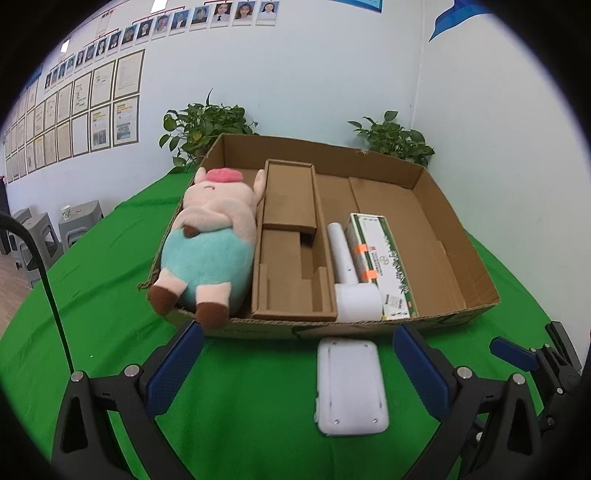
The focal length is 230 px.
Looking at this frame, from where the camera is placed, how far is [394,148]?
941 millimetres

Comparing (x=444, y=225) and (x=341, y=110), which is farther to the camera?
(x=341, y=110)

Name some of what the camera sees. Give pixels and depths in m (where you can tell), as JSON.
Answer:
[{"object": "flat white case", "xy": [350, 388], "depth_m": 0.181}, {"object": "brown cardboard insert", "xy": [291, 239], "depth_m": 0.287}, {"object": "plush pig", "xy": [210, 236], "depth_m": 0.203}, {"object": "green table", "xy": [92, 295]}, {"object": "green-and-white box", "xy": [380, 259], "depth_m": 0.291}, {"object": "cardboard tray", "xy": [424, 173], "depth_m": 0.441}]

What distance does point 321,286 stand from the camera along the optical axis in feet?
0.744

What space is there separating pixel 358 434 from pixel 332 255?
0.216 meters

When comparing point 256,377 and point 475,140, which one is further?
point 475,140

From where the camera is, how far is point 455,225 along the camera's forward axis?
35.1 cm

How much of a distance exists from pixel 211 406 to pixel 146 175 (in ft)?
4.783

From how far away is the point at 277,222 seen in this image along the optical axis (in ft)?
0.945

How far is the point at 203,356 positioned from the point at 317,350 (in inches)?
4.82

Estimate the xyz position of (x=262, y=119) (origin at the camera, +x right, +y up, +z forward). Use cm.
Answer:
(-19.1, 72.3, 104.8)

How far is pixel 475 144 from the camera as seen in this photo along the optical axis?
1.974ft

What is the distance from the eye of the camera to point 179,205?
24.1cm

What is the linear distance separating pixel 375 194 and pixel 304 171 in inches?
7.02

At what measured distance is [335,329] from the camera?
8.28 inches

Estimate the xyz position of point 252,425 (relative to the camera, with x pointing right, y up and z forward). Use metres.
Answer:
(-0.040, -0.153, 0.159)

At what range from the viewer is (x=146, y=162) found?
43.10 inches

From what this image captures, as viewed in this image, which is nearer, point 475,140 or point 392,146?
point 475,140
